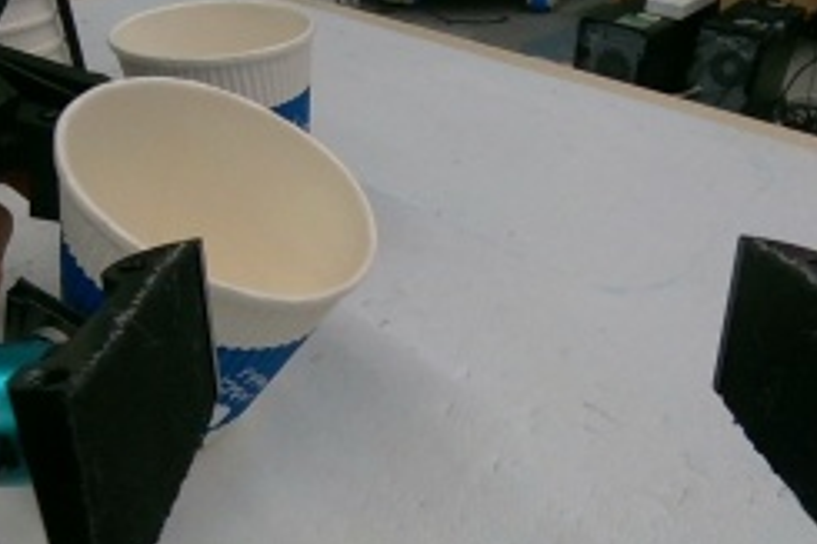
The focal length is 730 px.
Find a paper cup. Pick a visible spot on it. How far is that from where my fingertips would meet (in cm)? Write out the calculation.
Where the fingertips would meet: at (467, 365), depth ≈ 11.2 cm
Paper cup: at (188, 165), depth ≈ 20.1 cm
Ahead = object depth - fingertip depth = 20.1 - 11.2 = 8.9 cm
Right of the fingertips ≈ -7.0 cm
Down from the fingertips ≈ -5.0 cm
Distance = √(ahead² + right² + down²) = √(8.9² + (-7.0)² + (-5.0)²) = 12.4 cm
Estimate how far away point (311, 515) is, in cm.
21.4
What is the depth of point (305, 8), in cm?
63.9
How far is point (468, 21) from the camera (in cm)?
304.6
